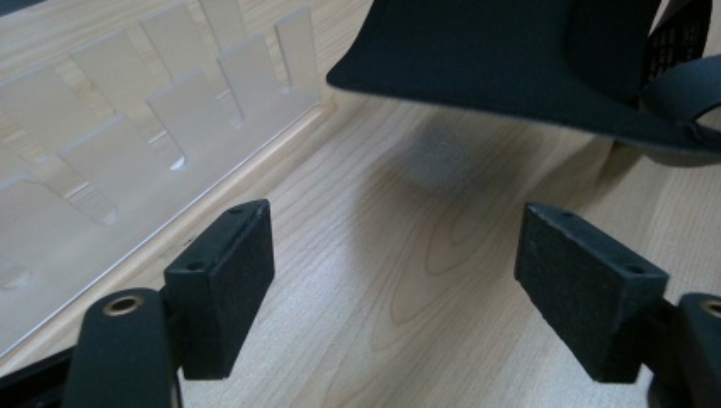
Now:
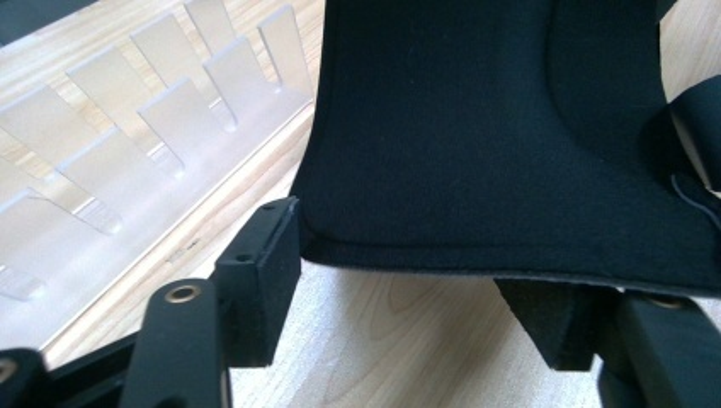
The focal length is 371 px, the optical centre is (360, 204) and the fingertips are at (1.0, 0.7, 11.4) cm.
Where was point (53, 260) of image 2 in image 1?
[40, 248]
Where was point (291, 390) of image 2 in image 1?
[287, 399]
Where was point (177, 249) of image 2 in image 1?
[172, 244]
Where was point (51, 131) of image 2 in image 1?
[45, 110]
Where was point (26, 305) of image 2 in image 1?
[8, 294]
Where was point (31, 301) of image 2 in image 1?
[13, 290]
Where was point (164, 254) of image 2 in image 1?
[157, 249]
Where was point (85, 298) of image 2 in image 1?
[71, 290]
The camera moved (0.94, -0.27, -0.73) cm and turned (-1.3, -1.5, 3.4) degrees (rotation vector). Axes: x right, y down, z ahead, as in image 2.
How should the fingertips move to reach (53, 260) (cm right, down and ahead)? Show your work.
Match in image 1: (40, 248)
Lens distortion: small
Corrected for the turn = (40, 248) rotated by (1.3, 1.5, -3.4) degrees = (60, 257)
Parallax in x = 60 - 53 = 7 px, too small to triangulate
Depth ~ 17.3 cm
Right of the camera ~ -14.5 cm
Down from the camera ~ 2.7 cm
From the fingertips = (right, down, depth) - fingertips = (-14.5, 2.7, 17.3) - (1.0, 0.7, 11.4) = (-15.5, 2.0, 5.9) cm
Between the fingers? no
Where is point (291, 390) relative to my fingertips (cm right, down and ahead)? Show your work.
Match in image 1: (287, 399)
Lens distortion: small
Corrected for the turn = (287, 399) rotated by (1.3, 1.5, -3.4) degrees = (309, 391)
Parallax in x = 309 - 291 = 18 px
Pixels from centre = 309 - 360 = -51 px
Depth = (focal length * move right - pixels from centre * move ahead) / parallax = (371 * 0.94 - (-51) * (-0.73)) / 18 = (348.74 - 37.23) / 18 = 311.51 / 18 = 17.3 cm
Right of the camera ~ -3.3 cm
Down from the camera ~ 8.8 cm
From the fingertips = (right, down, depth) - fingertips = (-3.3, 8.8, 17.3) - (1.0, 0.7, 11.4) = (-4.3, 8.1, 5.9) cm
Between the fingers? no
